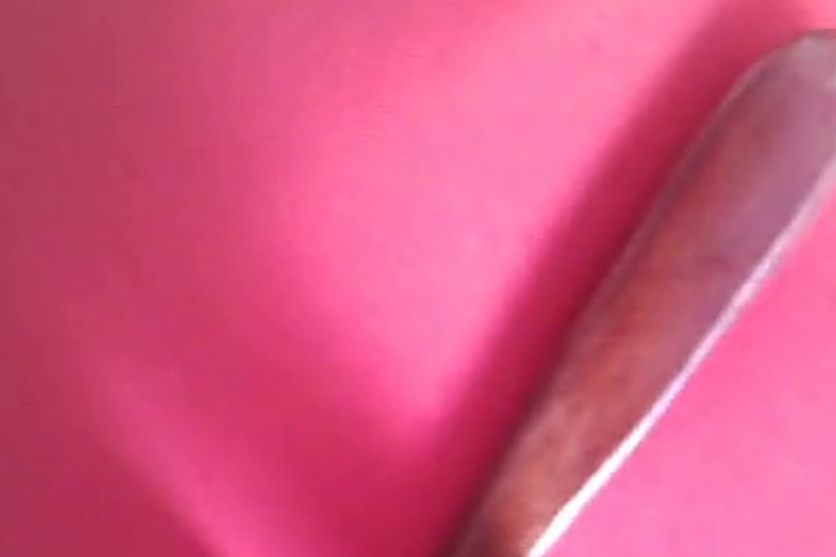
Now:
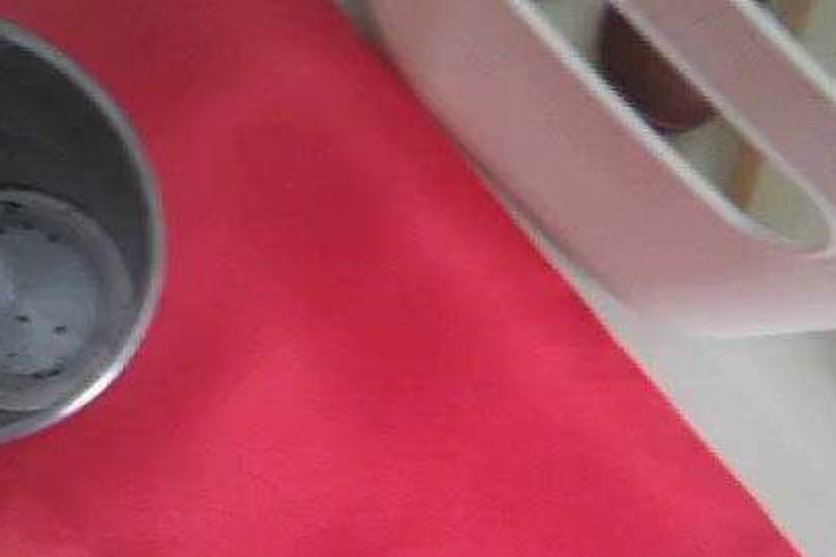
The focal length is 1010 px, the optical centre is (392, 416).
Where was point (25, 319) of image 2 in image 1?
out of view
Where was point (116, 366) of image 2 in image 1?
out of view
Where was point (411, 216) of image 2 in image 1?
out of view
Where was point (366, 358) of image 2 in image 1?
out of view
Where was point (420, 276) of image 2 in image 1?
out of view
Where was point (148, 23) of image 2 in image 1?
out of view
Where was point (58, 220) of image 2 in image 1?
out of view
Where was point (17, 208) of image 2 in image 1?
out of view
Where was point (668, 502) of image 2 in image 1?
out of view
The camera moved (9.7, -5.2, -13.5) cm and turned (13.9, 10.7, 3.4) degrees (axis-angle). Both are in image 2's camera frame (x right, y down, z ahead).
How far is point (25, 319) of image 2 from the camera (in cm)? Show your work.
Same point in image 1: out of view, so can't triangulate
Depth by eye ≈ 25.4 cm
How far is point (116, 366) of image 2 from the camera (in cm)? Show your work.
Same point in image 1: out of view, so can't triangulate
Depth by eye ≈ 18.0 cm
